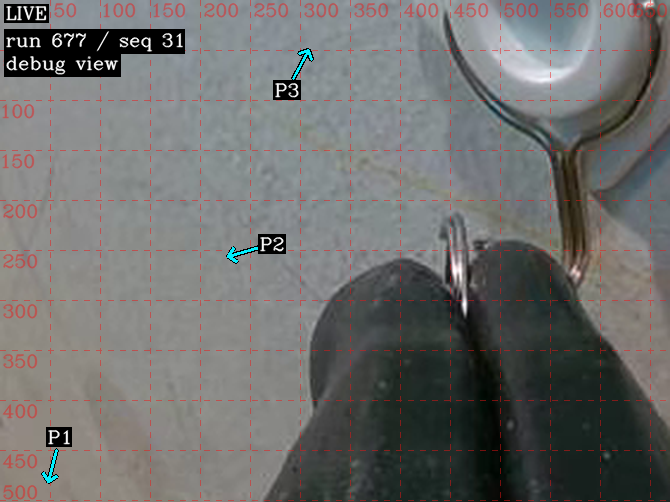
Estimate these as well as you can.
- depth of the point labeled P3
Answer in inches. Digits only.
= 7
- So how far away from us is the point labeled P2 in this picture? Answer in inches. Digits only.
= 9
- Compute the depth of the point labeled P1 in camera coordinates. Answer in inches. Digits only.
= 20
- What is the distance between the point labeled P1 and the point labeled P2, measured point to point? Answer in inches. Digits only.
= 13
